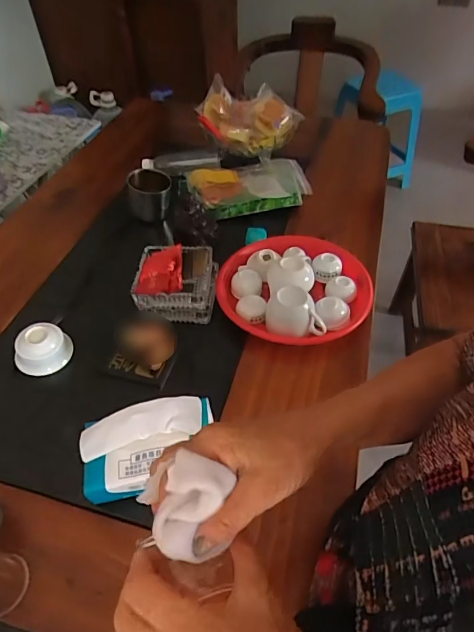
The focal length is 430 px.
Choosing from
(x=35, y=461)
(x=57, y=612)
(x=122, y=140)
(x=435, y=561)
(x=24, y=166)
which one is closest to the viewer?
(x=435, y=561)

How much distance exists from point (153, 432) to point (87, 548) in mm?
146

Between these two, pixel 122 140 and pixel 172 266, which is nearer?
pixel 172 266

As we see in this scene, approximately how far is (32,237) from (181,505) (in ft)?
2.50

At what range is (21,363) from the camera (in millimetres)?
648

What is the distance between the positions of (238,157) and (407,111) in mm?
1453

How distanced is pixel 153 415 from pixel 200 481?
26.4 cm

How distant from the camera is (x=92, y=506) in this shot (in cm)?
52.3

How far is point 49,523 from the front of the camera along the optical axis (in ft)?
1.67

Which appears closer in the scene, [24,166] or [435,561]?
[435,561]

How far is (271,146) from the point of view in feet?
3.14

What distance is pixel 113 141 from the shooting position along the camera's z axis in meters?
1.09

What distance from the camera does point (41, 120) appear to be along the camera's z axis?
1.56m

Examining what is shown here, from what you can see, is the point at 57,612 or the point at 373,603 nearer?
the point at 373,603

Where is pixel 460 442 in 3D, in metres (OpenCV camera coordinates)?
(0.135, 0.076, 0.260)

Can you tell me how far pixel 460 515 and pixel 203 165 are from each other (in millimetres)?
909

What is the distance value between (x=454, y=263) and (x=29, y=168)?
138.5 centimetres

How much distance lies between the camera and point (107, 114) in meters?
1.93

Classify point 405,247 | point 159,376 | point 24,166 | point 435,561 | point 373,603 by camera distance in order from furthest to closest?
point 405,247, point 24,166, point 159,376, point 373,603, point 435,561

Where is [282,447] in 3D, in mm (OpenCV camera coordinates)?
(29, 84, 275)

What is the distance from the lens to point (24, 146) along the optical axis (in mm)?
1429

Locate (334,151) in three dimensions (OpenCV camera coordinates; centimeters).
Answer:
(24.5, -41.2, 108.0)

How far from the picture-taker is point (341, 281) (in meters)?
0.73
